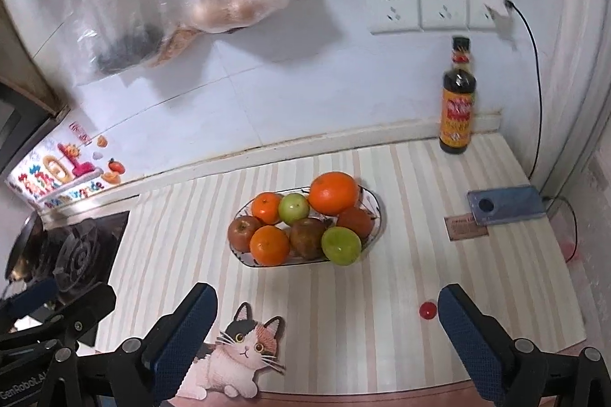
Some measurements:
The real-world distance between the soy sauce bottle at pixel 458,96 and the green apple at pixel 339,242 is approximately 0.328 m.
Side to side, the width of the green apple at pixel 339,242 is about 0.061 m.
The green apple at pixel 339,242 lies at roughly 0.399 m from the camera.
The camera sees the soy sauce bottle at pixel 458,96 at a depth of 0.431 m.
